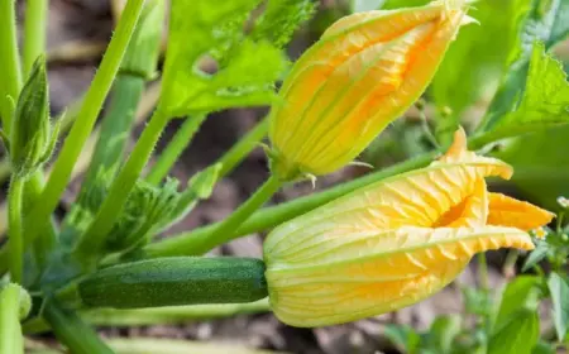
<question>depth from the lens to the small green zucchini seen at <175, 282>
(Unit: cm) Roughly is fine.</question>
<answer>About 62cm.</answer>
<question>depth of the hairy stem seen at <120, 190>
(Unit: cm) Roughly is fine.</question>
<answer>About 63cm.</answer>
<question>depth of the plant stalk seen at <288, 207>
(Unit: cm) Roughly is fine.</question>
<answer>About 68cm.</answer>
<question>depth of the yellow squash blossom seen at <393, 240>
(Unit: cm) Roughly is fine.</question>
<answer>About 57cm.</answer>
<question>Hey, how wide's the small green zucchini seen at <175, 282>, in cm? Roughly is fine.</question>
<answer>It measures about 2cm.</answer>
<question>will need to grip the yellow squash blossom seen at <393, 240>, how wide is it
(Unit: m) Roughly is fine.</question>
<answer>Probably around 0.05m.</answer>
